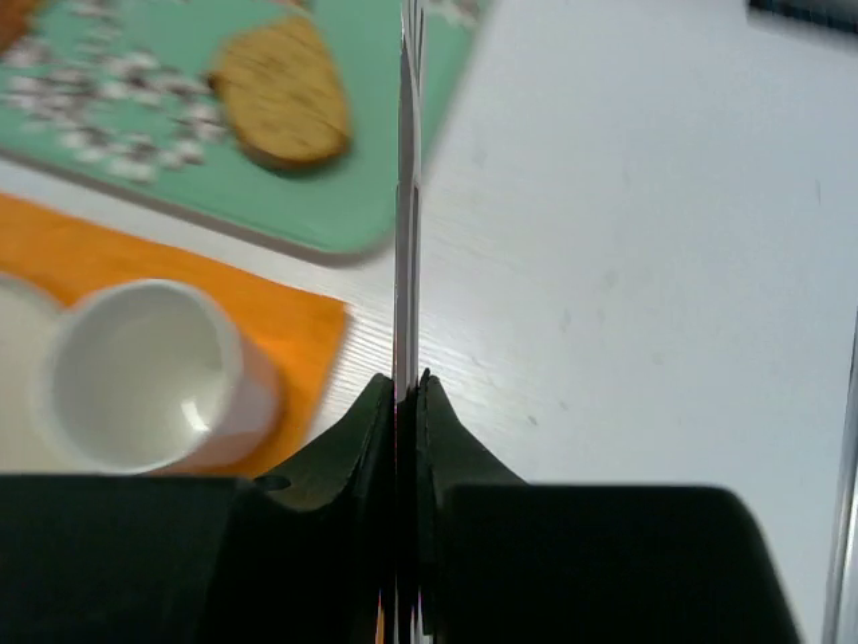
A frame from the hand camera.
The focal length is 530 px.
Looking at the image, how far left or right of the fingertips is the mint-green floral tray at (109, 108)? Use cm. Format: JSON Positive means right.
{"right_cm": -22.6}

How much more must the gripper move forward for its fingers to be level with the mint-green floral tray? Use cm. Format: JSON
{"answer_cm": 27.6}

